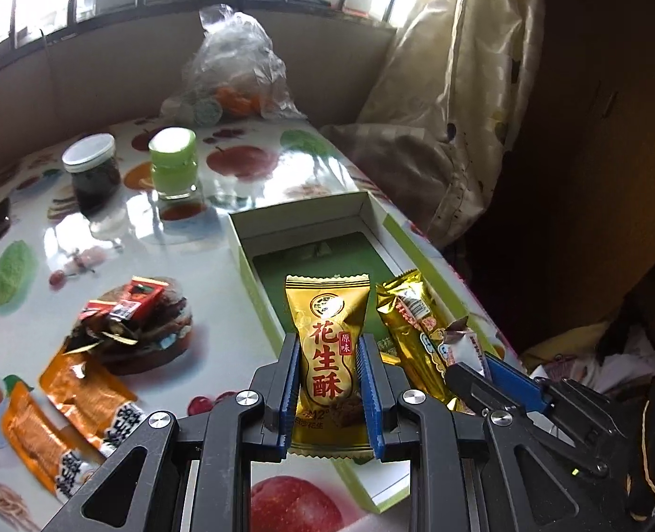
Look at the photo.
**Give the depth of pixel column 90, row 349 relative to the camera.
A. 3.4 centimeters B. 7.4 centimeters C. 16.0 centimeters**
C

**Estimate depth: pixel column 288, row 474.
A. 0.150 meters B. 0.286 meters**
A

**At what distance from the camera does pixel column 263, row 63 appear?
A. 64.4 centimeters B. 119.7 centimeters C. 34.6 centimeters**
C

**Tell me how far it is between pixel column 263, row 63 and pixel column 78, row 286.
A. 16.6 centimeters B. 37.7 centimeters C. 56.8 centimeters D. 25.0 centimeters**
B

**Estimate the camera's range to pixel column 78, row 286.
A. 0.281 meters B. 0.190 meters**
B

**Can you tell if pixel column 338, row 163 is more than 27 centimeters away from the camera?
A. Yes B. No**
A

